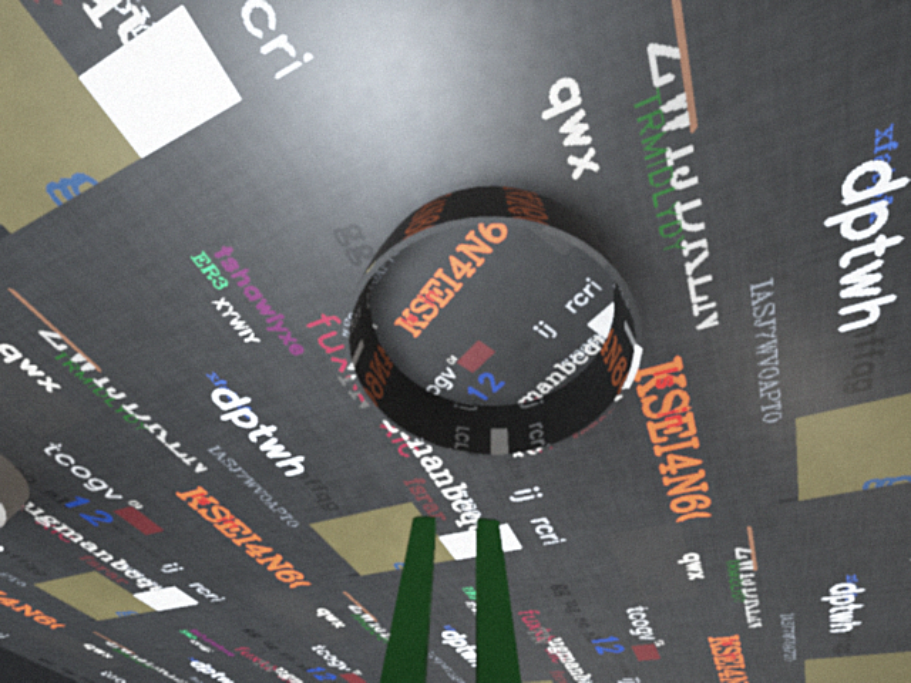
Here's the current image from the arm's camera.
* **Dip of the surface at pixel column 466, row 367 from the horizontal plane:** 0°
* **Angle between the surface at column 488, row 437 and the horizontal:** 89°
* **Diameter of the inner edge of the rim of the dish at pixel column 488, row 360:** 10 cm
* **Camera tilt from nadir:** 35°
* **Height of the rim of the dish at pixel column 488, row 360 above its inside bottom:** 3 cm
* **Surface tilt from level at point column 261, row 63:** 0°
